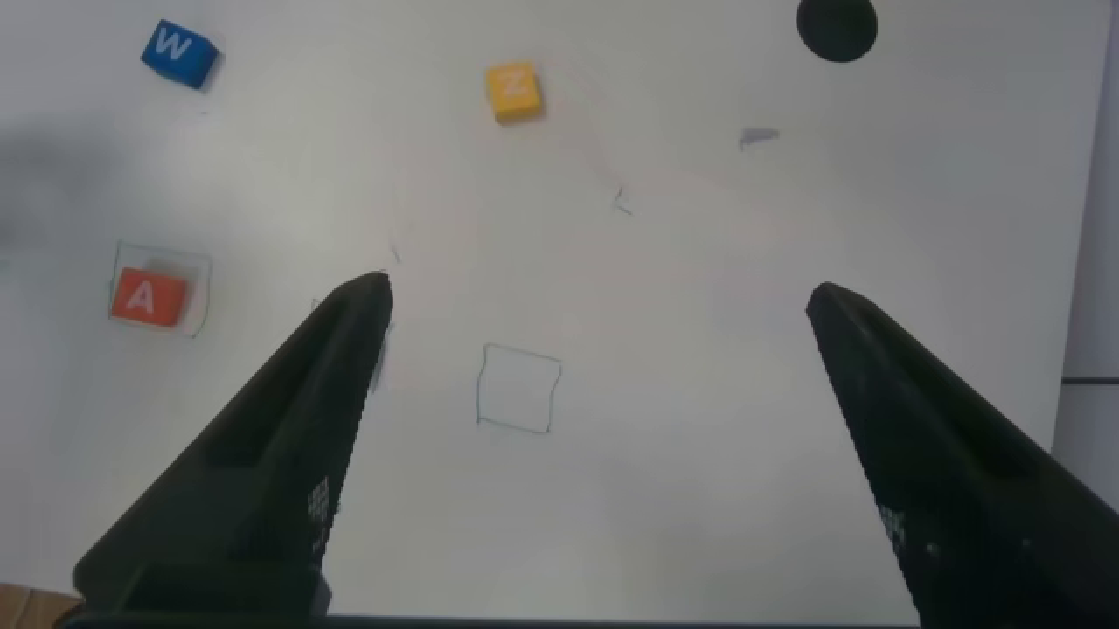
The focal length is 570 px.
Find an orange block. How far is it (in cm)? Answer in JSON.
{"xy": [149, 297], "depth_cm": 33.0}
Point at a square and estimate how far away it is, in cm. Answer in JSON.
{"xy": [518, 378], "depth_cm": 35.8}
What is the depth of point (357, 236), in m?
0.357
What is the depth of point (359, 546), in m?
0.342
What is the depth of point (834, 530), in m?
0.365
